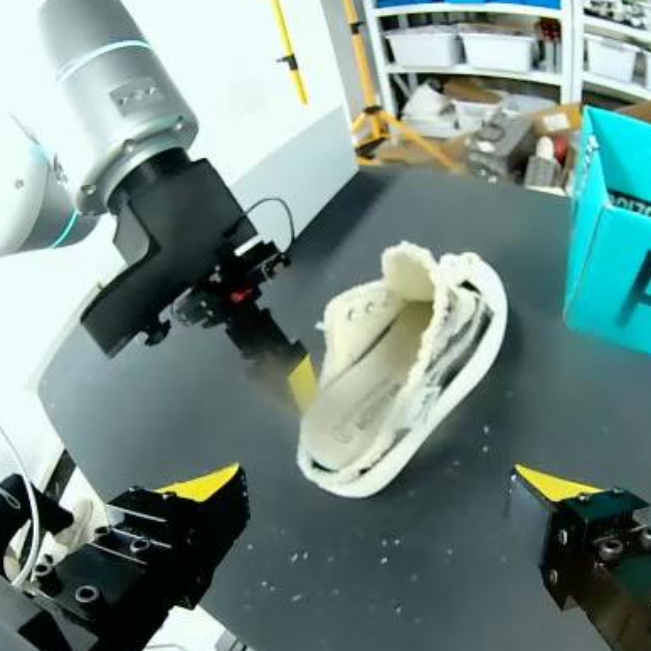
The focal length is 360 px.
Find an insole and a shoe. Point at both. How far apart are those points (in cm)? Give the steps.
Insole: at (342, 421), depth ≈ 28.6 cm
Shoe: at (375, 396), depth ≈ 29.5 cm
Difference in the image plane ≈ 3.4 cm
Depth difference = 29.5 − 28.6 = 0.9 cm
Distance = √(difference in the image plane² + depth difference²) = √(3.4² + 0.9²) = 3.5 cm
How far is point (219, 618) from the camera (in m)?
0.226
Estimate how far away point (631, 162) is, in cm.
36.6
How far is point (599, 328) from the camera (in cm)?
31.6
